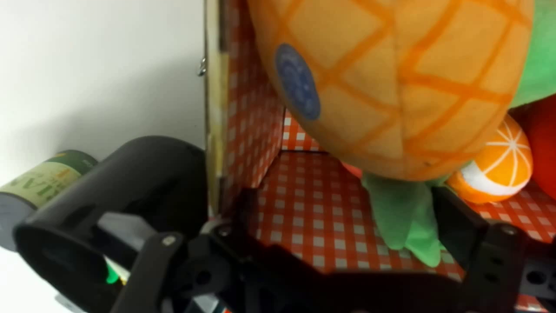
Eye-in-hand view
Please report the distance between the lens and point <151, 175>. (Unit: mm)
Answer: 177 mm
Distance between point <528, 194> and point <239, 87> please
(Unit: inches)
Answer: 7.0 in
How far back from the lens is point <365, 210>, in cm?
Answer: 17.0 cm
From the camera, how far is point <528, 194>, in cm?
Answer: 18.2 cm
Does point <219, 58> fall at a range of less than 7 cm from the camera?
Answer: no
